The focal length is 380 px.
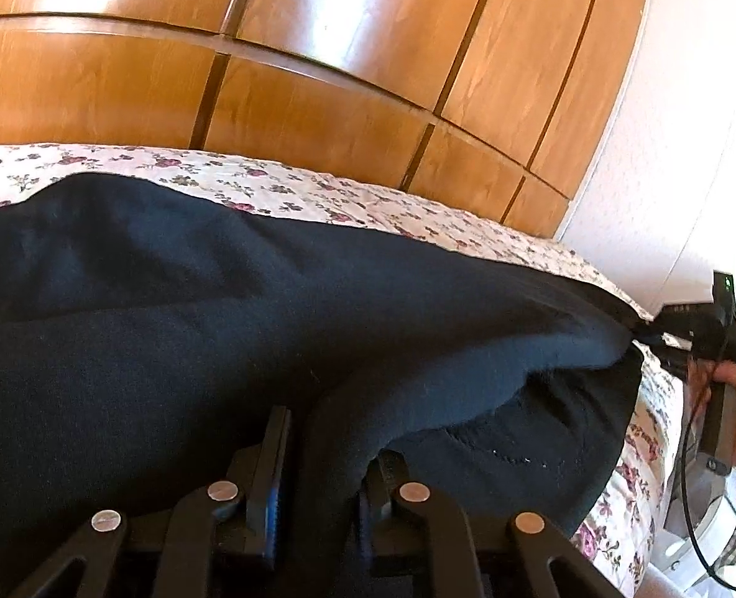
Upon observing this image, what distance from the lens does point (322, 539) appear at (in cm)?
7.7

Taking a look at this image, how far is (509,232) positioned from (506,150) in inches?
7.29

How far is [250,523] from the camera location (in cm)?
6.4

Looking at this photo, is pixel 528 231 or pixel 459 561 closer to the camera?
pixel 459 561

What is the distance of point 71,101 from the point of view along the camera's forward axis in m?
0.301

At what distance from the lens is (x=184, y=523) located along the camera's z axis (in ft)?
0.189

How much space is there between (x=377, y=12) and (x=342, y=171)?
26.6 centimetres

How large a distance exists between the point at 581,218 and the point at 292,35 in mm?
1000

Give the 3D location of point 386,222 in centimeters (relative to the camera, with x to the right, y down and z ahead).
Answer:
(2.2, -8.4, 41.7)

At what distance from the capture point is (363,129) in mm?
565

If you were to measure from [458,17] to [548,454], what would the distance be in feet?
2.123

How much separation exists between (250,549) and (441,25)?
2.245 feet

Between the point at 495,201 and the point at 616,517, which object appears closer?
the point at 616,517

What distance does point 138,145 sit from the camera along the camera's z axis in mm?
384

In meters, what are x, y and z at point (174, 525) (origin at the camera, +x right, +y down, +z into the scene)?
(-0.035, 0.043, 0.057)

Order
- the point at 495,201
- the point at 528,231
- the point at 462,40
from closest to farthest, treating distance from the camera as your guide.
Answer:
the point at 462,40
the point at 495,201
the point at 528,231

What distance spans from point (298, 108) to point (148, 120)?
20.8 centimetres

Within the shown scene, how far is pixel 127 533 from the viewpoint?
5.4cm

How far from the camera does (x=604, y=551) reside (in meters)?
0.130

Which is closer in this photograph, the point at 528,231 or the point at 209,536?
the point at 209,536

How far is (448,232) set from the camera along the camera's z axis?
502 mm

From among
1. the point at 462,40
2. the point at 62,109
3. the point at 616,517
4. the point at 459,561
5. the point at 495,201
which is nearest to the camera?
the point at 459,561

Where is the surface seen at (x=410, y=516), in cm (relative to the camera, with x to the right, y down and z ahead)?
(1.0, 4.4, 7.0)
